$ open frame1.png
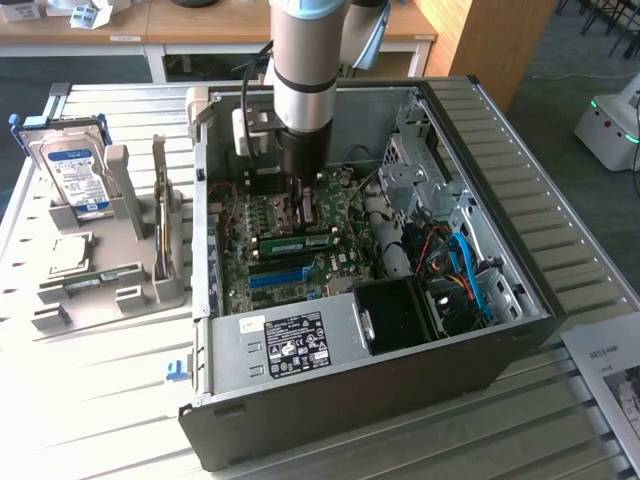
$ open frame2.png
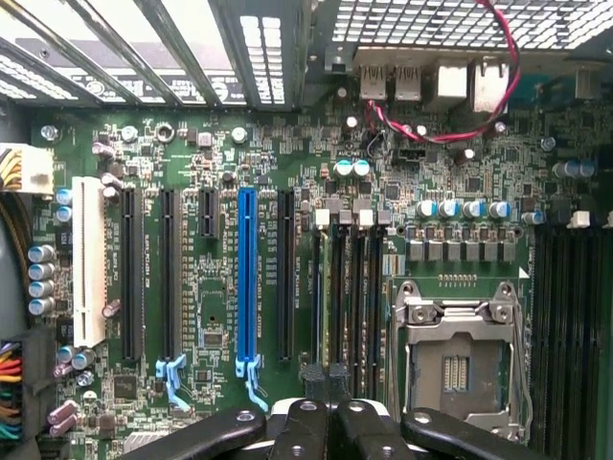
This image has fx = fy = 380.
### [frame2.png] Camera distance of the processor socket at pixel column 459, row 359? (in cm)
around 20.9 cm

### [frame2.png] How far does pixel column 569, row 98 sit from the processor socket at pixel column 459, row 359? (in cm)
around 14.9 cm

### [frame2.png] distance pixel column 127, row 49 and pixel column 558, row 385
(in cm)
around 26.7 cm

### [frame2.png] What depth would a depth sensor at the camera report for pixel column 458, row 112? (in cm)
around 19.3 cm

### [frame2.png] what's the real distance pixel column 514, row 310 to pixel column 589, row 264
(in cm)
around 5.0 cm

